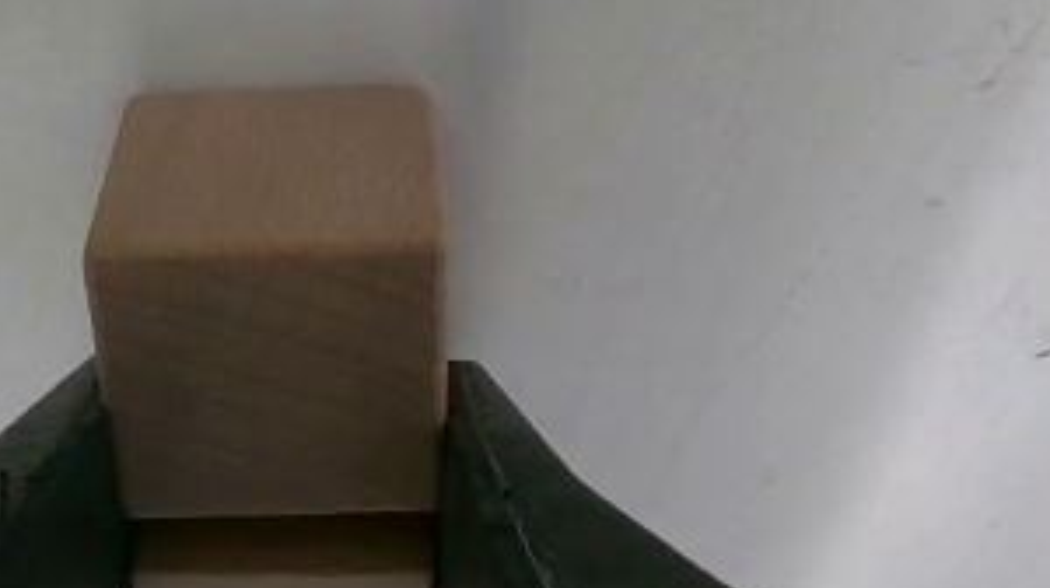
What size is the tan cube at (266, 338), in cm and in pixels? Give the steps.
True span ≈ 4.0 cm
Edges: (258, 91), (272, 511)
Span in the image = √((272 - 258)² + (511 - 91)²) = 420 px
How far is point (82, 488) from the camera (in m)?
0.113
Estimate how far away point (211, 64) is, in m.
0.137
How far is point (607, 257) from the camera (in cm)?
14.9
